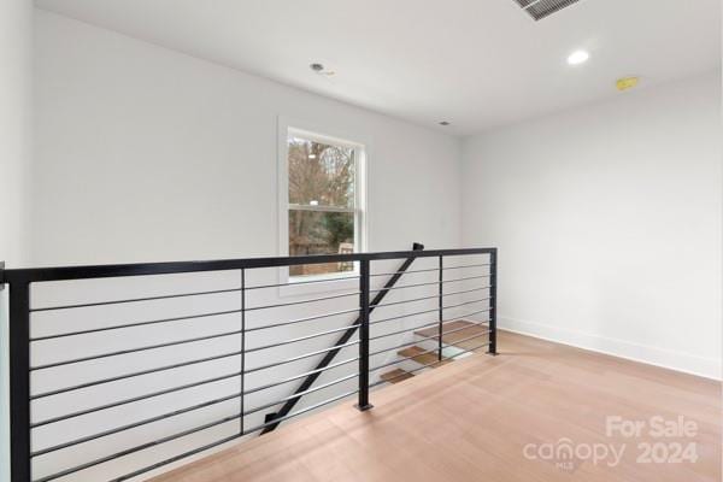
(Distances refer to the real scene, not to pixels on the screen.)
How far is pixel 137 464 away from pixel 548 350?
350 centimetres

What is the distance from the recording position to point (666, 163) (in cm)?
284

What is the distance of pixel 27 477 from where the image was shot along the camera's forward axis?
117 cm

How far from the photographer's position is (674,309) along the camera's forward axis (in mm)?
2820

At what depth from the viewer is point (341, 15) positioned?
1969 millimetres

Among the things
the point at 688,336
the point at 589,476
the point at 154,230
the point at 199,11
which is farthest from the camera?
the point at 688,336

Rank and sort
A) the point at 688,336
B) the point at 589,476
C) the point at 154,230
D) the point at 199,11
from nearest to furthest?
1. the point at 589,476
2. the point at 199,11
3. the point at 154,230
4. the point at 688,336

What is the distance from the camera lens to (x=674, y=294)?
2814mm

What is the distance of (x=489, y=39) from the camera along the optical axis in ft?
7.18

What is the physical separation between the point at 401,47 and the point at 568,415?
2.57 meters

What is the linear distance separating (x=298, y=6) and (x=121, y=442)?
9.75 ft

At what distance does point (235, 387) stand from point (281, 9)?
2.68 metres

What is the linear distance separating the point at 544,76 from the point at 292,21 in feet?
6.56

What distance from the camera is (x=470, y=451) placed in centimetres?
169

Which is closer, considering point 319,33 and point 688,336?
point 319,33

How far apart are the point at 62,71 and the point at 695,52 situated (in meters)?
4.14

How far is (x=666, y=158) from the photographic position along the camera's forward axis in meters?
2.84

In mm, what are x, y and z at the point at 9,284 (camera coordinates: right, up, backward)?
(-1193, -149, -1140)

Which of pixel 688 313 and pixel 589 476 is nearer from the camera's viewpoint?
pixel 589 476

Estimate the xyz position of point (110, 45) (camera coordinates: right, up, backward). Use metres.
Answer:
(-1.60, 1.25, -2.14)

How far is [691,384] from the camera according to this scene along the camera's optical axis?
2.51m

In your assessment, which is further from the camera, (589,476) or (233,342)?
(233,342)

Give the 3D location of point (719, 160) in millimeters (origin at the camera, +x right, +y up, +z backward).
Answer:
(2766, 618, -2598)
